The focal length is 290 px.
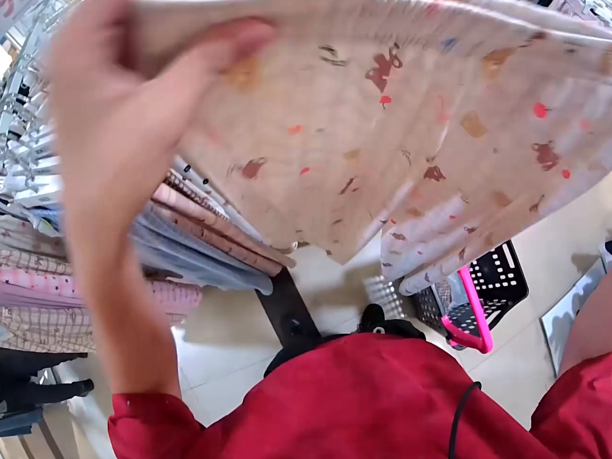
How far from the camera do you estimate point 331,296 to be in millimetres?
1447

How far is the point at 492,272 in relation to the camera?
3.748 ft

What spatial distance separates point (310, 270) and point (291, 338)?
375mm

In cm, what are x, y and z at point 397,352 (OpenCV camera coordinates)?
(13.8, 18.5, 40.1)

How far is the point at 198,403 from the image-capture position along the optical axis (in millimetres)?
1366

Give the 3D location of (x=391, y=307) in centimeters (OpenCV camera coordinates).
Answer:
(43.6, 39.9, 143.1)

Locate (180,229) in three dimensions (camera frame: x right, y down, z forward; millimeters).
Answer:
(-195, -2, 427)

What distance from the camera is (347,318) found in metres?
1.417

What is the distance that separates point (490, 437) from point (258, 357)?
4.518ft

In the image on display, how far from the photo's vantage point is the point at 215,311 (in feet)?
4.704

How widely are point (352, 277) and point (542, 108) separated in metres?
1.367

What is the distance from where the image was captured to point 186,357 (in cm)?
140.1

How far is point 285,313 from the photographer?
1.472 metres

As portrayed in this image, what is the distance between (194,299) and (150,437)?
3.350 feet

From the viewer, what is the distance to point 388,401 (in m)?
0.293

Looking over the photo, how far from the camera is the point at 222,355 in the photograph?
1.424 metres
